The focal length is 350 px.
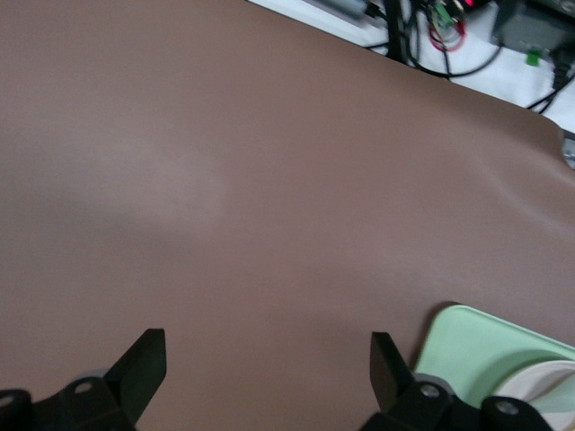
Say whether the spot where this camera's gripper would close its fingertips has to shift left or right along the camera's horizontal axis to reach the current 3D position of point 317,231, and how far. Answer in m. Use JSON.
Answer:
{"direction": "right", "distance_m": 0.044}

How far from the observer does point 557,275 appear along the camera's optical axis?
443mm

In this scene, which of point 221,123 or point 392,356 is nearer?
point 392,356

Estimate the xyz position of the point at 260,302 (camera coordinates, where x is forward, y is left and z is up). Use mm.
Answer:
(432, 36, -103)

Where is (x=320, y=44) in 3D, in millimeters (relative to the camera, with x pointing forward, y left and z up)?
(442, -38, 223)

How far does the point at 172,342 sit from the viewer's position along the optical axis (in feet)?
1.404

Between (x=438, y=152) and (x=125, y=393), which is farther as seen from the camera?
(x=438, y=152)

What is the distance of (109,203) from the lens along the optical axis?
43.0 centimetres

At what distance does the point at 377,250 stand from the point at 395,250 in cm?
2.3

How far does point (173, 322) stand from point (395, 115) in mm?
381

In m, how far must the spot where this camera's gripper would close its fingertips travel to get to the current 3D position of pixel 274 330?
0.278

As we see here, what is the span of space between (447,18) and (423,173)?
193 millimetres

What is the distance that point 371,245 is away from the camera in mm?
437

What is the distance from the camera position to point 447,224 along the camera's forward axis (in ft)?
1.447

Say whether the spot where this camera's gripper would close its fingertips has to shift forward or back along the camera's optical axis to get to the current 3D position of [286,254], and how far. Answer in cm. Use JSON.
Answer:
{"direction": "forward", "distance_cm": 27.0}

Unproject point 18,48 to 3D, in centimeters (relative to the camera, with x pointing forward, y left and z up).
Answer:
(43.2, 33.9, 21.3)

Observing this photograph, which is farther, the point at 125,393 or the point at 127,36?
the point at 127,36

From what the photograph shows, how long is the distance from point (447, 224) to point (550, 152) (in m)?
0.161

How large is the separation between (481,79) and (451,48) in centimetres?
5.5

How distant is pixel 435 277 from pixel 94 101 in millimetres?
482

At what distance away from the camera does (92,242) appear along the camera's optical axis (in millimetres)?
428

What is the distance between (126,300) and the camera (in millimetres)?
428

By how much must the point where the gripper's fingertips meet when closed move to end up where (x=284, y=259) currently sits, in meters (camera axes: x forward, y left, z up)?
(0.270, -0.003, 0.013)

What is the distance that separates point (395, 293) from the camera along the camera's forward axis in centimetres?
43.7

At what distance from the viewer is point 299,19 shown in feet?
1.473
